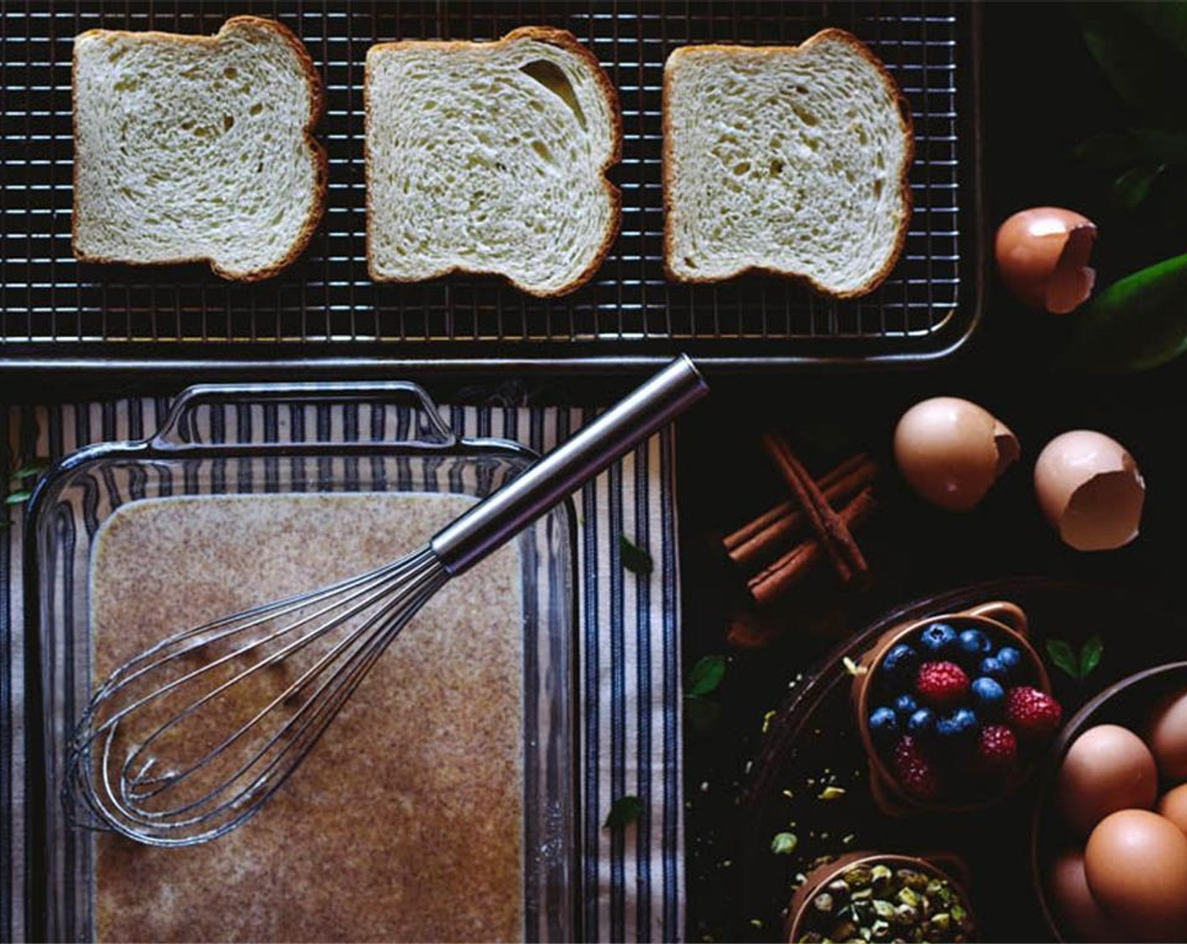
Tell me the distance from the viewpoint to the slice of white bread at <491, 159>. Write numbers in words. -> Eight hundred forty-seven millimetres.
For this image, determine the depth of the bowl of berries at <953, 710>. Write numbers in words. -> Eight hundred four millimetres.
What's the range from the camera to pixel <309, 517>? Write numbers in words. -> Eight hundred sixteen millimetres.
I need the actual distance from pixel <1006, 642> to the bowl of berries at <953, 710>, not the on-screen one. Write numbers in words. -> Forty millimetres.
